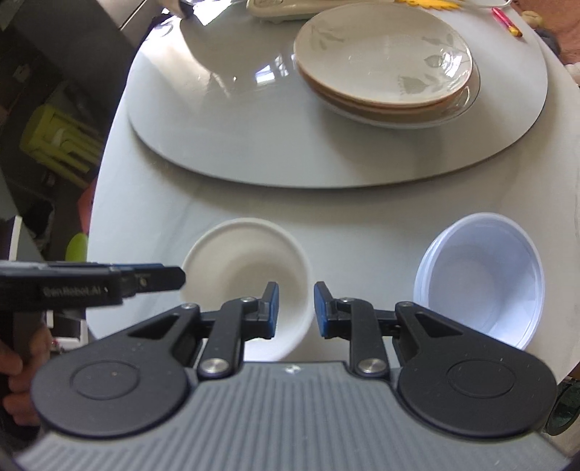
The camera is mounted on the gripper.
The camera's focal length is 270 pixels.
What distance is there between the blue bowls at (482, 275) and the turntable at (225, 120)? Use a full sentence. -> As the crow flies, the blue bowls at (482, 275) to the turntable at (225, 120) is 12.8in.
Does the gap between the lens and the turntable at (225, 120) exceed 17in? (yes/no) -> no
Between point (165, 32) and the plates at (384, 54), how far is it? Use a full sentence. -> The straight-line distance between the plates at (384, 54) and point (165, 32) is 19.1in.
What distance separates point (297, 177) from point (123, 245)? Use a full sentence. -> Point (297, 177) and point (123, 245) are 9.7in apart.
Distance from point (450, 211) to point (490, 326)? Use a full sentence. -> Taking depth into account, point (490, 326) and point (450, 211) are 4.8in apart.
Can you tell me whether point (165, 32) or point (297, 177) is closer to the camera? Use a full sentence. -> Out of point (165, 32) and point (297, 177), closest to the camera is point (297, 177).
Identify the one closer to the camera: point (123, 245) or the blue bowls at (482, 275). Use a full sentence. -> In this photo, of point (123, 245) and the blue bowls at (482, 275), the one closer to the camera is the blue bowls at (482, 275).
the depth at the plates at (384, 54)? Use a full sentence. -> Judging by eye, the plates at (384, 54) are 9.2in from the camera.
